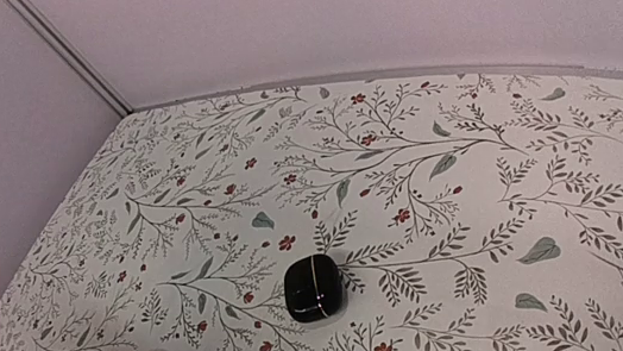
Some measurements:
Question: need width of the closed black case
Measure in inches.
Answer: Something like 1.8 inches.

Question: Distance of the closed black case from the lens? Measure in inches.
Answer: Around 11.6 inches.

